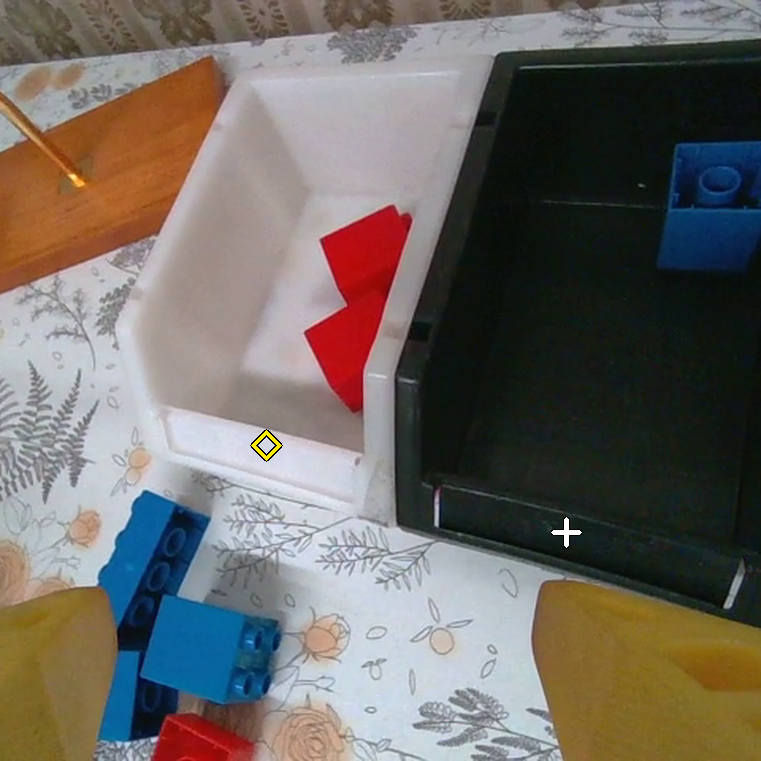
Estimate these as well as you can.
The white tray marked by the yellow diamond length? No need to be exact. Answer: Along its longest axis, the white tray marked by the yellow diamond measures 7in.
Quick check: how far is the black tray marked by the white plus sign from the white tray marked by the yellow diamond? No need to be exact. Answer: The black tray marked by the white plus sign and the white tray marked by the yellow diamond sit about 4in from each other.
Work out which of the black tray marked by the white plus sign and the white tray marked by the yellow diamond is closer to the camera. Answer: Between the black tray marked by the white plus sign and the white tray marked by the yellow diamond, the lens is nearest to the black tray.
